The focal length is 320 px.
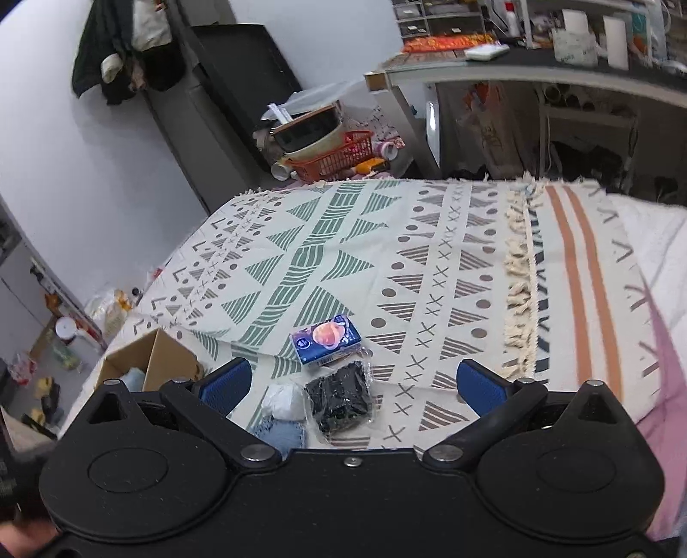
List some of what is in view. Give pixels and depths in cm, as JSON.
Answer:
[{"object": "box", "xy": [159, 361], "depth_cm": 33.2}, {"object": "floor", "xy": [89, 360], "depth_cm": 115.8}]

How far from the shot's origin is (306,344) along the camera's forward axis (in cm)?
34.8

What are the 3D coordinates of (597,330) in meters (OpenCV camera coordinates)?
(0.260, 0.050, 0.265)

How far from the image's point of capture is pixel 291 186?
2.578 ft

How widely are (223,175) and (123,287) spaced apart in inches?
29.93

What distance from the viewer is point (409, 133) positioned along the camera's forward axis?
24.91 inches

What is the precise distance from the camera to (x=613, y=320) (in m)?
0.261

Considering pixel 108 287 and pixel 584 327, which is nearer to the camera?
pixel 584 327

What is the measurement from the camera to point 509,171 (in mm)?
754

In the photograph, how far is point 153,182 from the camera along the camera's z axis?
54.44 inches

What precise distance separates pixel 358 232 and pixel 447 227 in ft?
0.462

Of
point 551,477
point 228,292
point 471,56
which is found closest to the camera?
point 551,477

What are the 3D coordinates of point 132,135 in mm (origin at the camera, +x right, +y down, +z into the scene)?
(-1110, -745, 1209)

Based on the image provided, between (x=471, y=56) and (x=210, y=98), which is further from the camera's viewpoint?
(x=210, y=98)

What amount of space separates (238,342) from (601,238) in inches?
20.42

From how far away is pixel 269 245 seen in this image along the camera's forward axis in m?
0.579

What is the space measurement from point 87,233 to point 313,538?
162.4cm

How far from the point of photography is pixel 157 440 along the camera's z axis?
0.052 meters
